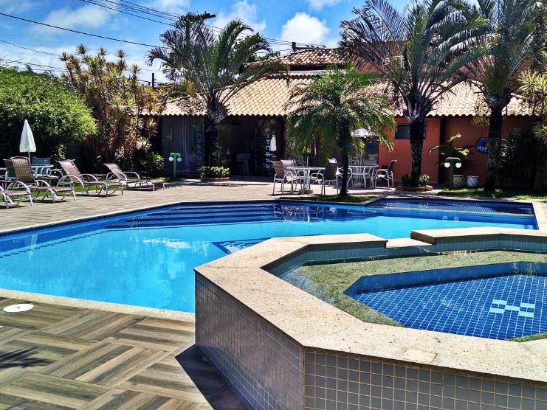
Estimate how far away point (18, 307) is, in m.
4.59
